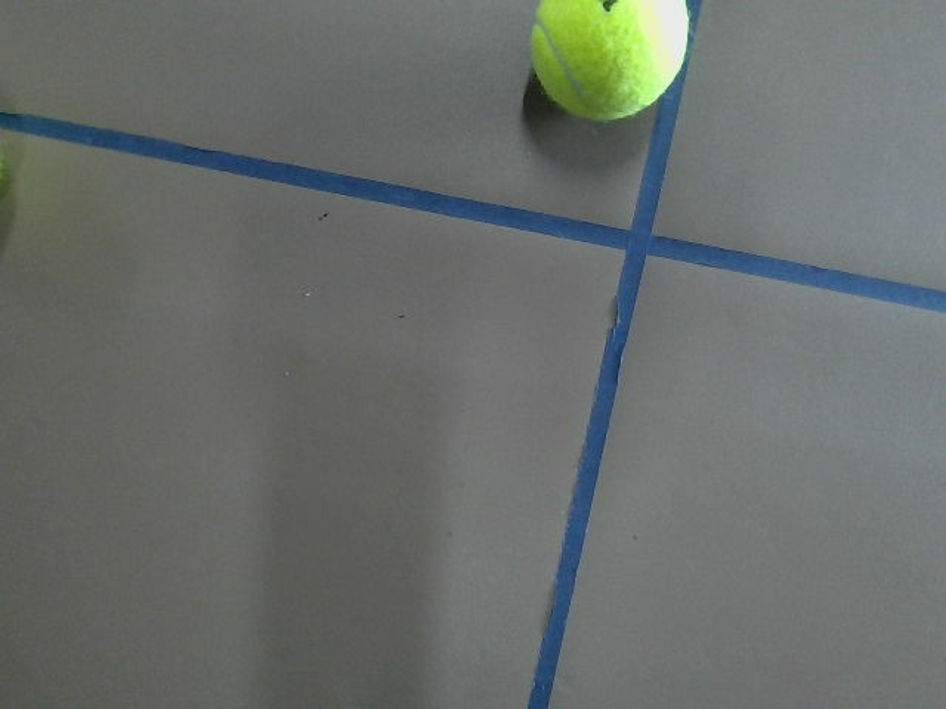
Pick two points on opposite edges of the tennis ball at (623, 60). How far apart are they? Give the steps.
Real size ≈ 6.4 cm
Endpoints: (532, 60), (682, 60)
Size in pixels = 682 − 532 = 150 px
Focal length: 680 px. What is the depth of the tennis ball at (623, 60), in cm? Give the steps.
Distance = focal length × real size / size in pixels = 680 × 6.4 / 150 = 29.0 cm
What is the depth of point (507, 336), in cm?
34.8
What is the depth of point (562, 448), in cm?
34.9
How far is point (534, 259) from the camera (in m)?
0.345
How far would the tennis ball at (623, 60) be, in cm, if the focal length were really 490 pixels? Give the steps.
Distance = focal length × real size / size in pixels = 490 × 6.4 / 150 = 20.9 cm
